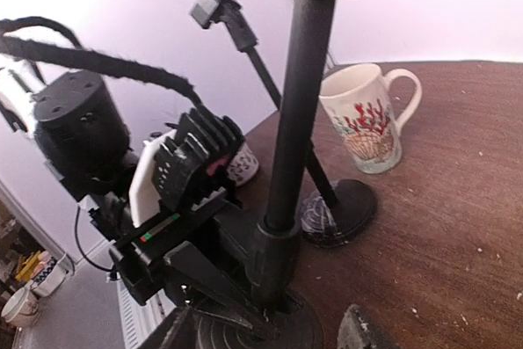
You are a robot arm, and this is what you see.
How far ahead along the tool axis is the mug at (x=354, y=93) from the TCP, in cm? 28.1 cm
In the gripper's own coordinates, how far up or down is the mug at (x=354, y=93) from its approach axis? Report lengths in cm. 2.5 cm up
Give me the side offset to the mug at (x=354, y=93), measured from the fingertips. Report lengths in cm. 10.8 cm right
